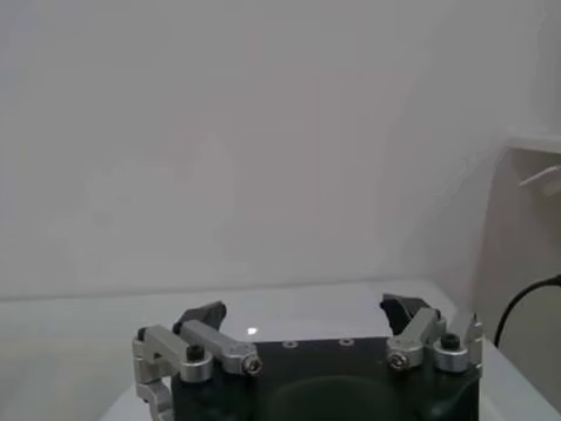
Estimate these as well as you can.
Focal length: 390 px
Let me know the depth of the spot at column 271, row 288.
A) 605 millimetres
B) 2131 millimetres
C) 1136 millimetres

A

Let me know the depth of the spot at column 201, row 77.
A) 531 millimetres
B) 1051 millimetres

A

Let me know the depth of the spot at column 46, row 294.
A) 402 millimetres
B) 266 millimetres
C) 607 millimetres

C

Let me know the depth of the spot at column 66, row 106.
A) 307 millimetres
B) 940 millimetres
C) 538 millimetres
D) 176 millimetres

C

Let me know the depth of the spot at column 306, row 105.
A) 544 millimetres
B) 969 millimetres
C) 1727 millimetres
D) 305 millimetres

A

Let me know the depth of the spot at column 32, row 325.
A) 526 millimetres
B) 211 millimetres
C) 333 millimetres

A

